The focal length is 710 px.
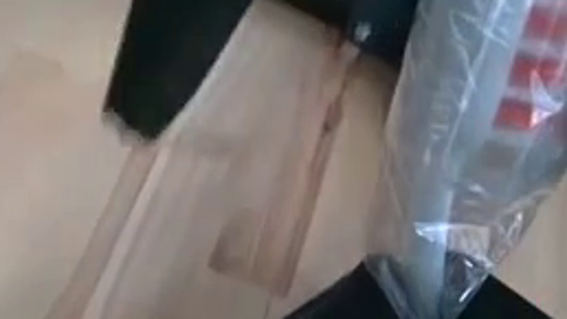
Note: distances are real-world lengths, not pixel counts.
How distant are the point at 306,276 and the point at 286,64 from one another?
129 millimetres

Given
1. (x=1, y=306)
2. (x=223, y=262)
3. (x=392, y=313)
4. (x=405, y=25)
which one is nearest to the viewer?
(x=392, y=313)

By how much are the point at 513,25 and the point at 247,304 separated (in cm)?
27.5

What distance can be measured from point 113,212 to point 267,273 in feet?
0.262

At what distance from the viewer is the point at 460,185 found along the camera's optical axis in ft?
0.302

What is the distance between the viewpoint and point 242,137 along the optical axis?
392mm

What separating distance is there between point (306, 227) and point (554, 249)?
156 mm

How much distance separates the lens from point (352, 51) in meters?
0.441

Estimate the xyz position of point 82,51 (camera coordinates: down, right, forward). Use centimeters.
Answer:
(-5.6, -10.4, 38.8)

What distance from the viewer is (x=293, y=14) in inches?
17.36

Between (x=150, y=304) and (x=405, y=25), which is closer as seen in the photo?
(x=150, y=304)

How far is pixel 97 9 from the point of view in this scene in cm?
40.3

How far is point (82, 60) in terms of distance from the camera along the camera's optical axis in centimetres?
38.6

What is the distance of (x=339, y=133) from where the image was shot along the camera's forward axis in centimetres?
40.9

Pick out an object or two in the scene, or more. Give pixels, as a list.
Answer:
- clear-wrapped toothbrush [521,23]
- clear wrapper [425,278]

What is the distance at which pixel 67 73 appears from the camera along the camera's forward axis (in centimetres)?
38.0

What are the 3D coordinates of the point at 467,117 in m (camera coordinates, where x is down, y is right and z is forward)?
(-0.005, 0.024, 0.092)

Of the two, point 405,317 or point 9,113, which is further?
point 9,113
